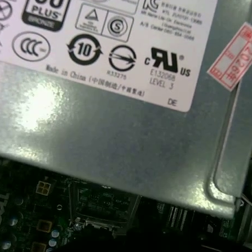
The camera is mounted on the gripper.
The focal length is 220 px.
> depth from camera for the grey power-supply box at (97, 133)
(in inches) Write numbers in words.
Two inches.
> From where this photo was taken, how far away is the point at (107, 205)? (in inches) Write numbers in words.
Seven inches.
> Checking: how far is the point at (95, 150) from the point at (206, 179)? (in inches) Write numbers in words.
One inch.
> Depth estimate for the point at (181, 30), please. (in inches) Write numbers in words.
Two inches.
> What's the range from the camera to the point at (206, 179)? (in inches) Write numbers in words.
Two inches.
